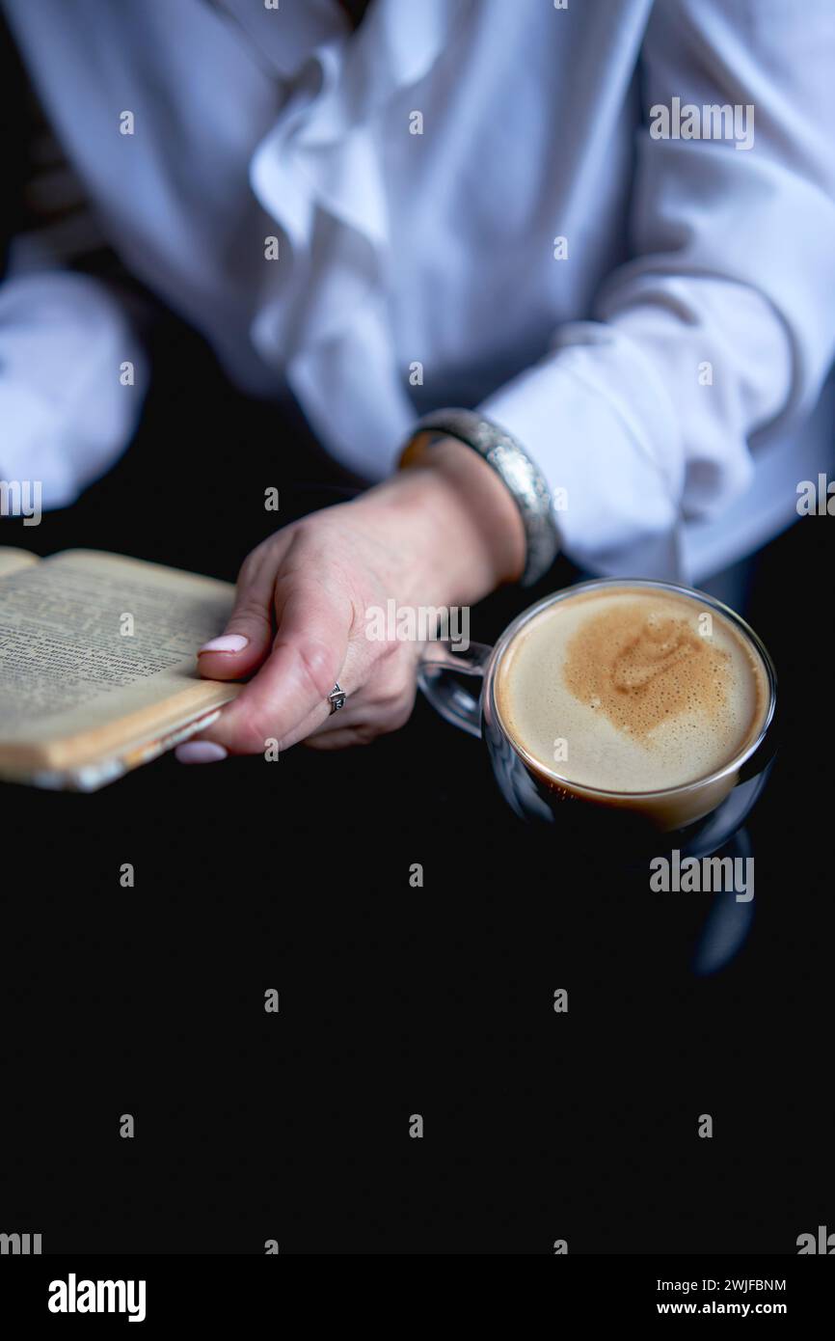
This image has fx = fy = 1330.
Question: Which is the more distant of the glass mug @ x=584, y=804 and the silver bangle bracelet @ x=508, y=472?
A: the silver bangle bracelet
B: the glass mug
Answer: A

Question: i need the depth for the mug handle @ x=447, y=685
A: 71.2 cm
B: 29.6 cm
C: 45.9 cm
D: 19.1 cm
Answer: C

Question: How much does the silver bangle bracelet @ x=508, y=472 measure along its longest side?
A: 11.2 cm
B: 18.2 cm
C: 6.9 cm
Answer: C

